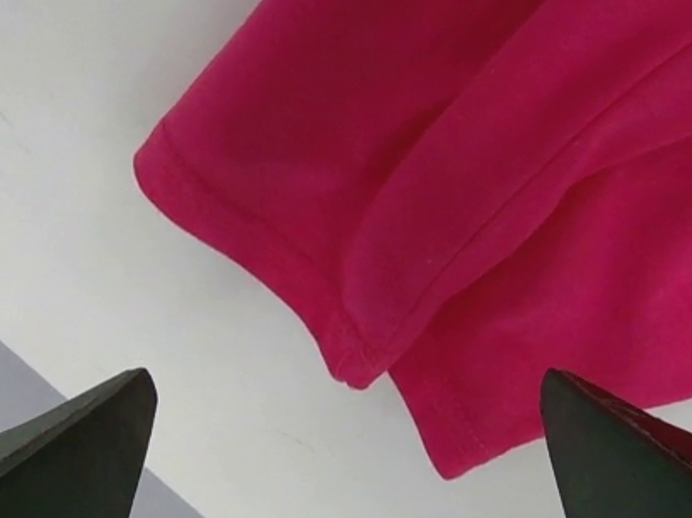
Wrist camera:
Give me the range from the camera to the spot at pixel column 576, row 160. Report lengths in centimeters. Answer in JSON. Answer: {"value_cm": 15.4}
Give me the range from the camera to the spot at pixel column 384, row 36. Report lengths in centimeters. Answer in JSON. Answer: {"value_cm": 16.5}
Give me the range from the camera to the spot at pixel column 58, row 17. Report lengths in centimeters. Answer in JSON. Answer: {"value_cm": 20.6}
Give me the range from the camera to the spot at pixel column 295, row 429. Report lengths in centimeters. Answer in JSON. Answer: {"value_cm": 27.5}
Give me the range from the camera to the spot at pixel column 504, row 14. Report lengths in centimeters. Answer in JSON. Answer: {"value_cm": 15.2}
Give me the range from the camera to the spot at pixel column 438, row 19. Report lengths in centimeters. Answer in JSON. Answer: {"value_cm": 15.9}
